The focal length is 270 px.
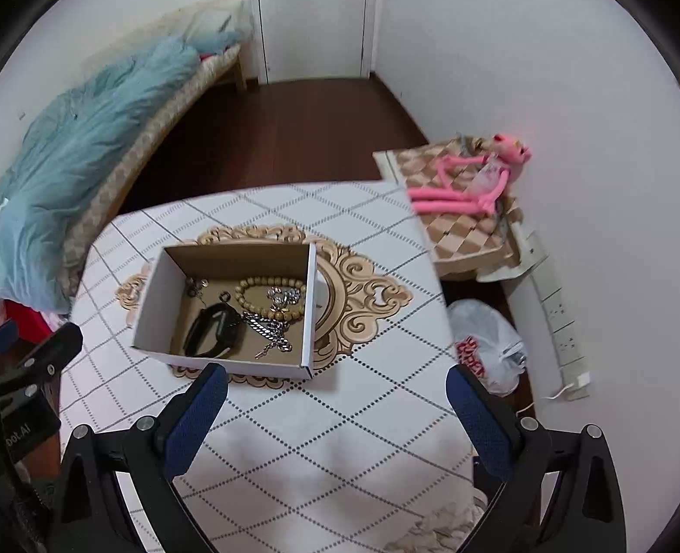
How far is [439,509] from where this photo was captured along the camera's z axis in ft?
0.591

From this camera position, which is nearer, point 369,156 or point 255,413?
point 255,413

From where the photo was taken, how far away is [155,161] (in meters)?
1.185

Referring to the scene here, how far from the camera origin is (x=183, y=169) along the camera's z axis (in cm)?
112.4

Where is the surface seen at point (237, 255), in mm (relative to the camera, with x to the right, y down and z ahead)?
(-108, -22, 268)

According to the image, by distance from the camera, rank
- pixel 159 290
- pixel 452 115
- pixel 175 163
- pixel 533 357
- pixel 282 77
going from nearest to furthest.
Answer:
pixel 159 290, pixel 533 357, pixel 452 115, pixel 175 163, pixel 282 77

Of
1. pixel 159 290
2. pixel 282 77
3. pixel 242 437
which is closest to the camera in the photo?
pixel 242 437

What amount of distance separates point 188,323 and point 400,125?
60.54 inches

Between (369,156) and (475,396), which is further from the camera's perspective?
(369,156)

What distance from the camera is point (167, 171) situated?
112.3 centimetres

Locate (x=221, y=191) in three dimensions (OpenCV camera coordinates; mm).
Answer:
(-506, -372, 1034)

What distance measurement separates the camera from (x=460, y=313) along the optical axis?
2.176ft

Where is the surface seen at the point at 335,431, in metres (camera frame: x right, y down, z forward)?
(-0.004, 0.149, 0.228)

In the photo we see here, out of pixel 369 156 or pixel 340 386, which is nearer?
pixel 340 386

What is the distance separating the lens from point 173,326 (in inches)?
10.58

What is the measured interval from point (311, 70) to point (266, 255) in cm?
223.9

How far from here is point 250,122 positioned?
1.361 m

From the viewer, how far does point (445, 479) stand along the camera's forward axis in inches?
7.81

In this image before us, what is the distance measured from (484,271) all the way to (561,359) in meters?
0.311

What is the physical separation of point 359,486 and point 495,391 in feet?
1.668

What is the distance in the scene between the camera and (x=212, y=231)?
1.144 feet

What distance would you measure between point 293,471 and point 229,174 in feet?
3.923

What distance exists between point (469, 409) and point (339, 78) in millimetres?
2441
